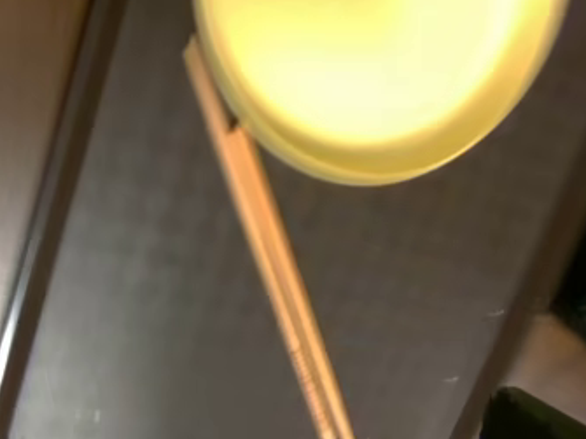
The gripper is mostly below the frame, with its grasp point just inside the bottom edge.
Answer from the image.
Operator: how far sideways is the yellow plate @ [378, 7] from the tool tip
[centimetres] Tell me briefly.
Robot: Maybe 7.5 cm to the right.
Operator: In this picture, how far from the camera is the yellow plate, in centimetres? Tell me briefly.
Robot: Its depth is about 26.4 cm.
Operator: How much up-down offset separates the yellow plate from the TCP's approach line in the tool frame, in centimetres? Tell me briefly.
Robot: Approximately 4.5 cm up.
